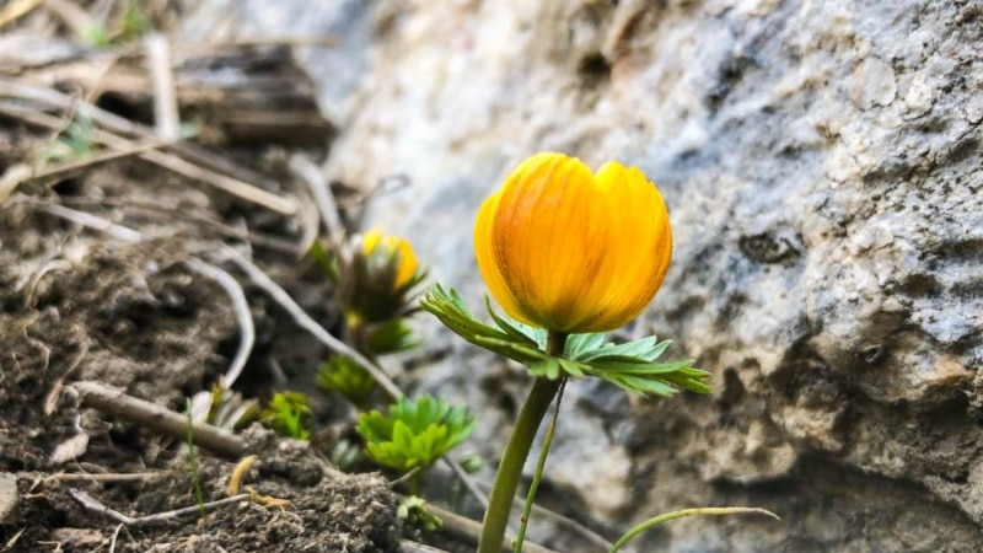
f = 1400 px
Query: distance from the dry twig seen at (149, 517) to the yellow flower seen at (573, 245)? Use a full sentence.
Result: The direct distance between the dry twig seen at (149, 517) and the yellow flower seen at (573, 245) works out to 7.7cm.
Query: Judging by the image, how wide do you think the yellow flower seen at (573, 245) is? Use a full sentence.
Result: The yellow flower seen at (573, 245) is approximately 2.6cm in width.
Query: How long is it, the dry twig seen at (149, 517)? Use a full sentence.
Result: From one end to the other, the dry twig seen at (149, 517) is roughly 2.6cm.
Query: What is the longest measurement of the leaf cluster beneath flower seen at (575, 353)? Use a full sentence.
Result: The length of the leaf cluster beneath flower seen at (575, 353) is about 4.1cm.
